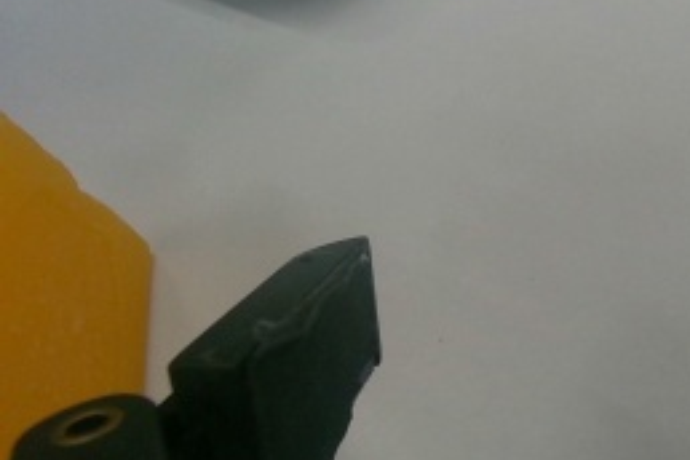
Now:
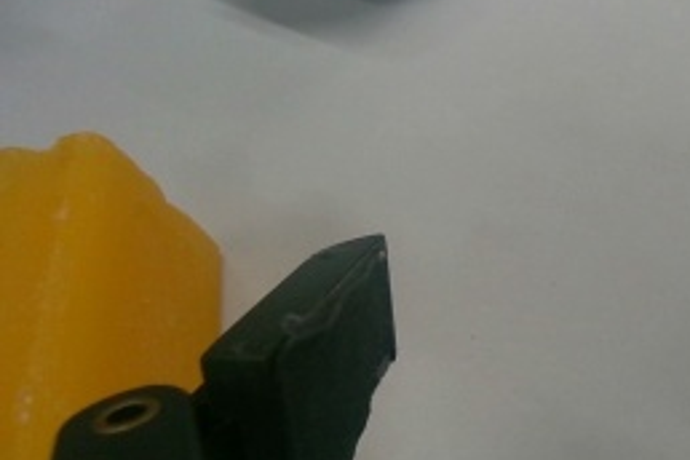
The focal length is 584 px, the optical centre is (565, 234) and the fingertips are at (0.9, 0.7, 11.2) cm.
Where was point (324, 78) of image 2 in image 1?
[278, 63]
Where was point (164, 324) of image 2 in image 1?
[66, 329]
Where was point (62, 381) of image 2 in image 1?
out of view
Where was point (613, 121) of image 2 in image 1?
[598, 110]
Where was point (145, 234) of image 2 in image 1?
[45, 222]
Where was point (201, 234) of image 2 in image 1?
[125, 228]
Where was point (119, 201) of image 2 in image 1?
[11, 185]
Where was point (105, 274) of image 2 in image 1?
out of view
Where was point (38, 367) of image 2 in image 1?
out of view
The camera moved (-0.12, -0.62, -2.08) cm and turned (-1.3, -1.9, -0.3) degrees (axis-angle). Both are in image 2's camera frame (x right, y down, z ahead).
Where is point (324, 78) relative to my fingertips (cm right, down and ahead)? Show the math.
In image 1: (278, 63)
Lens distortion: small
With the camera's turn undone = (278, 63) rotated by (1.3, 1.9, 0.3) degrees = (301, 50)
Shift in y = 50 - 78 = -28 px
Pixels from centre = 50 - 234 = -184 px
Depth = (focal length * move down - pixels from centre * move ahead) / shift = (584 * (-0.62) - (-184) * (-2.08)) / (-28) = (-362.08 - 382.72) / (-28) = -744.8 / (-28) = 26.6 cm
Right of the camera: about -11.1 cm
Down from the camera: about -7.2 cm
Offset = (right, down, depth) - fingertips = (-11.1, -7.2, 26.6) - (0.9, 0.7, 11.2) = (-12.0, -7.9, 15.4) cm
Is that point where the fingertips would close? no
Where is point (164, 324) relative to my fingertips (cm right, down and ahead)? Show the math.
In image 1: (66, 329)
Lens distortion: small
With the camera's turn undone = (66, 329) rotated by (1.3, 1.9, 0.3) degrees = (100, 311)
Shift in x = 100 - 164 = -64 px
Pixels from centre = 100 - 565 = -465 px
Depth = (focal length * move right - pixels from centre * move ahead) / shift = (584 * (-0.12) - (-465) * (-2.08)) / (-64) = (-70.08 - 967.2) / (-64) = -1037.28 / (-64) = 16.2 cm
Right of the camera: about -11.3 cm
Down from the camera: about 2.5 cm
Offset = (right, down, depth) - fingertips = (-11.3, 2.5, 16.2) - (0.9, 0.7, 11.2) = (-12.2, 1.8, 5.0) cm
Is that point where the fingertips would close? no
